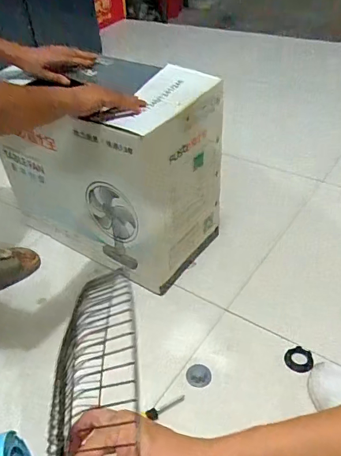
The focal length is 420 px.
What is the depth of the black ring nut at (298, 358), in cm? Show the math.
Opposite edges: (283, 359), (313, 359)
Physical size ≈ 6.3 cm
Size in pixels = 313 - 283 = 30 px
Distance from the camera = focal length * physical size / size in pixels = 420 * 6.3 / 30 = 88.2 cm
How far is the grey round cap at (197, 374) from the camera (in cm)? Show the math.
Opposite edges: (185, 376), (211, 376)
Physical size ≈ 5.6 cm
Size in pixels = 211 - 185 = 26 px
Distance from the camera = focal length * physical size / size in pixels = 420 * 5.6 / 26 = 90.5 cm
